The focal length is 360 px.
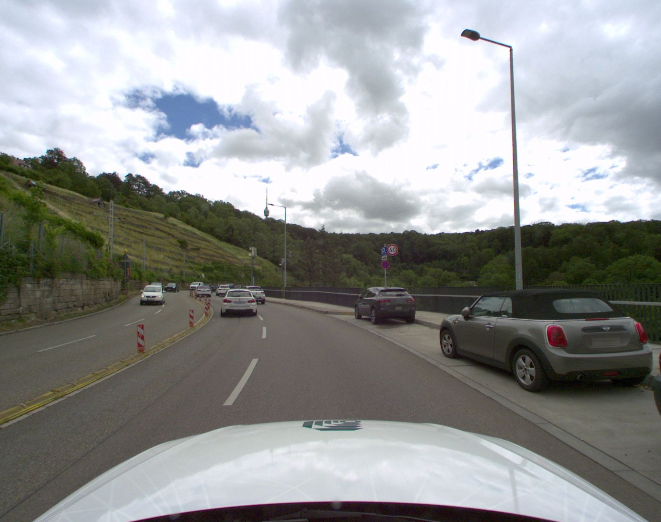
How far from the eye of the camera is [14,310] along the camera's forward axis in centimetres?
1350

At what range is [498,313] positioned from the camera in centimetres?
581

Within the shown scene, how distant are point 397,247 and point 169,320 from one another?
1204cm

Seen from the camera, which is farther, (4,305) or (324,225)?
(324,225)

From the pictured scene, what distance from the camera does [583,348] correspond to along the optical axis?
15.4ft

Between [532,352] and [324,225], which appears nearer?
[532,352]

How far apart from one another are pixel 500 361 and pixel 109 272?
2624 cm

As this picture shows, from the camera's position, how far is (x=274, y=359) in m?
7.39

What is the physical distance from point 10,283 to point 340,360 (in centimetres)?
1409

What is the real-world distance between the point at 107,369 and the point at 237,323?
8.44m

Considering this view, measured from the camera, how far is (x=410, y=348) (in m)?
8.48

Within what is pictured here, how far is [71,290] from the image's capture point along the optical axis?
18104 millimetres

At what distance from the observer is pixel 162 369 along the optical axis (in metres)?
6.69

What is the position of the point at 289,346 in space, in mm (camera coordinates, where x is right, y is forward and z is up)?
(-1040, 8926, -2156)

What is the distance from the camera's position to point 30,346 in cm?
1003

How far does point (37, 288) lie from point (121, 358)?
1047cm

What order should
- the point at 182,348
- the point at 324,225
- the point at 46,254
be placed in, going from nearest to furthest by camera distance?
the point at 182,348, the point at 46,254, the point at 324,225

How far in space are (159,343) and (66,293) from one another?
476 inches

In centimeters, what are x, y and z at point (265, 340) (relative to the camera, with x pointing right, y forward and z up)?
(-184, 1003, -224)

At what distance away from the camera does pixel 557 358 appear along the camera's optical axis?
183 inches

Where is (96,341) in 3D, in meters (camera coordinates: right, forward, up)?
(-7.18, 10.77, -2.45)

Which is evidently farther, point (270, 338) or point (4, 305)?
point (4, 305)

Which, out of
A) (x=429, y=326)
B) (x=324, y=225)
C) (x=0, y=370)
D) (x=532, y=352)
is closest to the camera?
(x=532, y=352)
